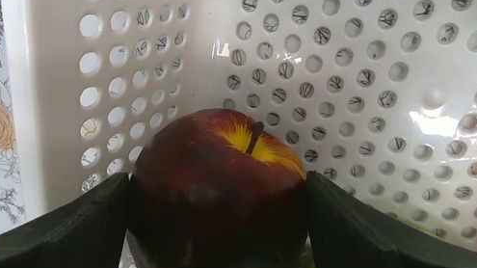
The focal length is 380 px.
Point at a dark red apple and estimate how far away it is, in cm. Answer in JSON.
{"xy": [218, 227], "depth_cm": 12.1}
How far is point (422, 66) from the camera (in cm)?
14.2
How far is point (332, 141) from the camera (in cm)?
16.7
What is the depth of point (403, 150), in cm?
15.8
